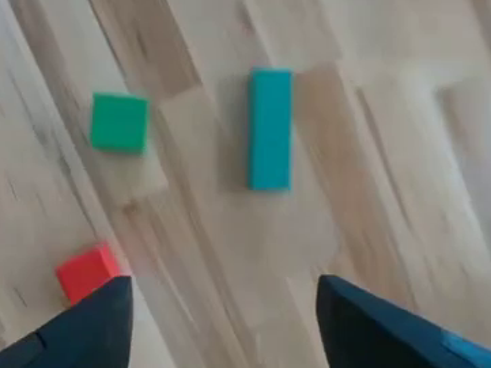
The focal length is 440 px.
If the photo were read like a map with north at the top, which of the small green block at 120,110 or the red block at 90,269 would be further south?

the red block

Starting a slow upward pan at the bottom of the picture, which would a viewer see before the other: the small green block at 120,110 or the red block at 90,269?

the red block

